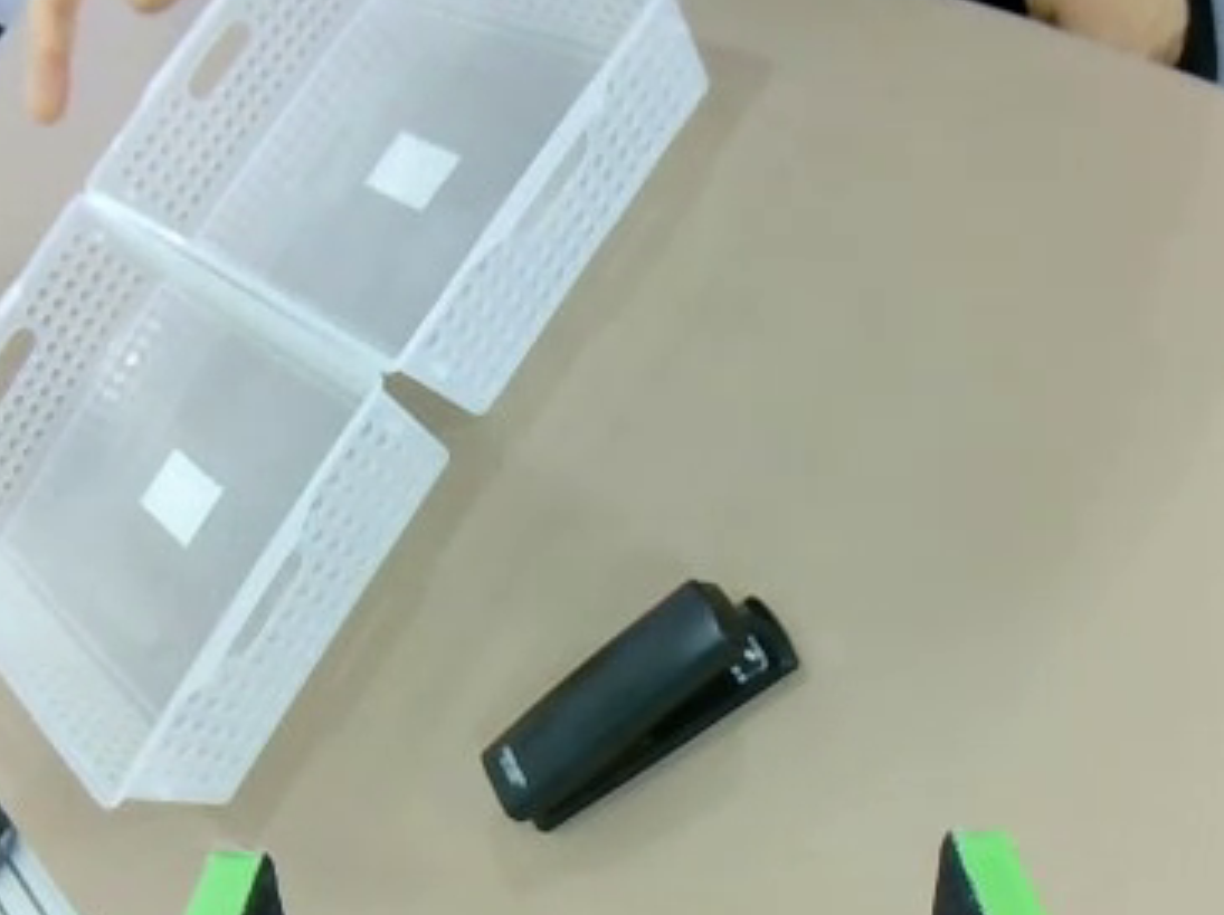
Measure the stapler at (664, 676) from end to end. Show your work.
Physical size ≈ 12.1 cm
Edges: (494, 791), (767, 608)
Apparent size = √((767 − 494)² + (791 − 608)²) = 329 px
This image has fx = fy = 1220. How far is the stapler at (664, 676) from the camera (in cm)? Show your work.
Depth = focal length × physical size ÷ apparent size = 1220 × 12.1 ÷ 329 = 44.9 cm
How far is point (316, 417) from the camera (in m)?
0.586
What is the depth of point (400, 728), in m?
0.508
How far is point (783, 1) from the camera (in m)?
0.550
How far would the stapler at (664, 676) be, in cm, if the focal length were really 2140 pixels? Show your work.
Depth = focal length × physical size ÷ apparent size = 2140 × 12.1 ÷ 329 = 78.7 cm
